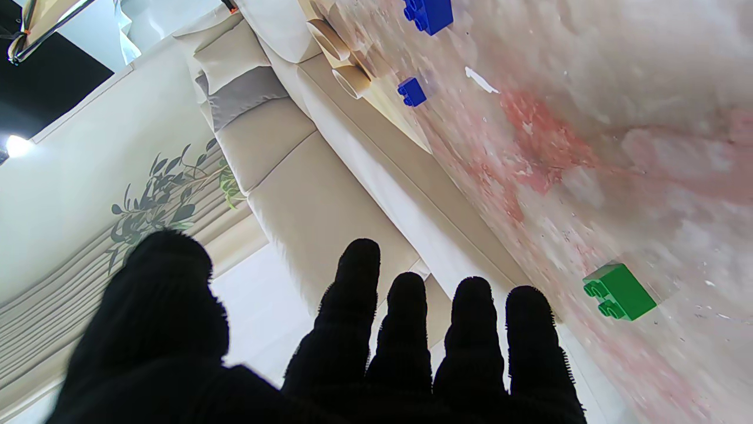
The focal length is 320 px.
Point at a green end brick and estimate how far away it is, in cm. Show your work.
Position in the image: (613, 286)
Opposite edges: (598, 308), (636, 280)
Span in the image = sqrt((636 - 598)^2 + (308 - 280)^2) = 47 px
Real span: about 3.3 cm
Distance = focal length * real span / span in the image = 320 * 3.3 / 47 = 22.5 cm
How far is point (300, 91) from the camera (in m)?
0.721
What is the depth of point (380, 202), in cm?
59.7
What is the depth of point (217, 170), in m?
0.703
